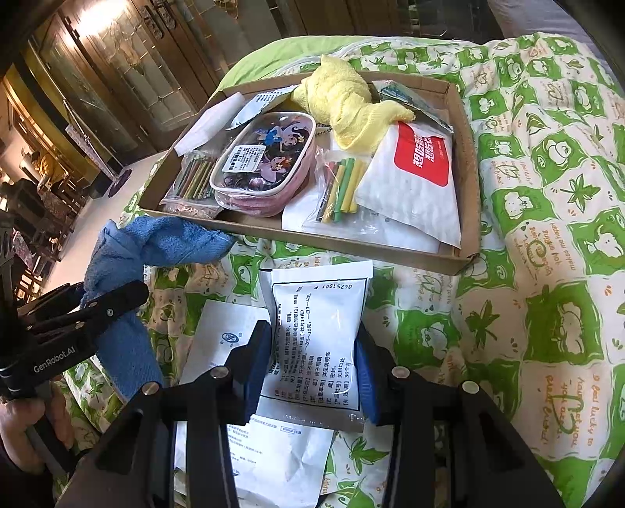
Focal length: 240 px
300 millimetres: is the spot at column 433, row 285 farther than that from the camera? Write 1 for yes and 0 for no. 0
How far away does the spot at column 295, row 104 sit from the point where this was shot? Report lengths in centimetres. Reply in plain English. The spot at column 295, row 104 lies at roughly 19.3 centimetres from the camera.
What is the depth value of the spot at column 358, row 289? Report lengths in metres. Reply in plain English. In this image, the depth of the spot at column 358, row 289 is roughly 0.112 metres.
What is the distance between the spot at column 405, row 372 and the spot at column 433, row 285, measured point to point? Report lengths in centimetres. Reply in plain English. Measured point to point, the spot at column 405, row 372 and the spot at column 433, row 285 are 7.6 centimetres apart.
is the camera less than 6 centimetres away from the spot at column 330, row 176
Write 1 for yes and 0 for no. 0
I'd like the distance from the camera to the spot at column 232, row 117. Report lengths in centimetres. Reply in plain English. The distance from the camera to the spot at column 232, row 117 is 21.3 centimetres.
